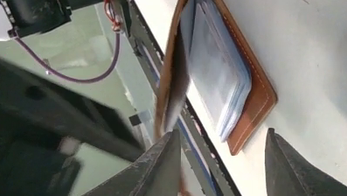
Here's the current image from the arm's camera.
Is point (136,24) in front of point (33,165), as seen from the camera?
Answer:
no
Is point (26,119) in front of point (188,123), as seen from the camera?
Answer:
yes
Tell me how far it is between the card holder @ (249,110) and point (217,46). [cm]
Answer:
roughly 4.0 cm
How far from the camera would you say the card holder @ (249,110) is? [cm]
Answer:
roughly 21.1 cm
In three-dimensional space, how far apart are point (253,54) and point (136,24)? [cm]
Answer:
roughly 33.4 cm
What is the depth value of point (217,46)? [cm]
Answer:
roughly 21.2 cm
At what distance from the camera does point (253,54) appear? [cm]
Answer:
roughly 19.5 cm
